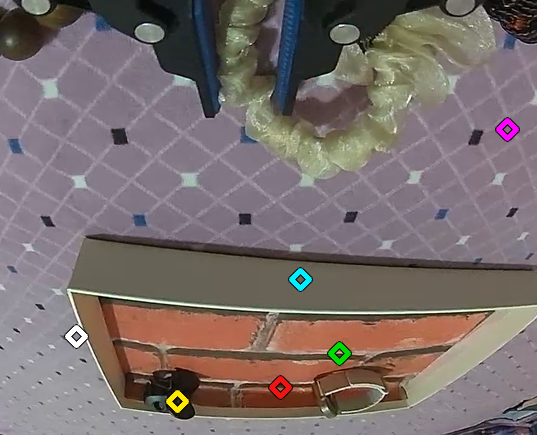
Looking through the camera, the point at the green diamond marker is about 31.6 centimeters away.
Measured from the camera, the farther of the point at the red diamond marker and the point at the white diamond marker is the point at the red diamond marker.
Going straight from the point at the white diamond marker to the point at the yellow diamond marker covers 10.9 centimeters.
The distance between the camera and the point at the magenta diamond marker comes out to 15.2 centimeters.
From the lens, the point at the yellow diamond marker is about 31.3 centimeters away.
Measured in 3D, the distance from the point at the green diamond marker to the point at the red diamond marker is 10.0 centimeters.
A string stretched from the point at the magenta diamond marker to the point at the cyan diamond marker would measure 13.3 centimeters.
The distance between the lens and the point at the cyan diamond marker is 20.0 centimeters.
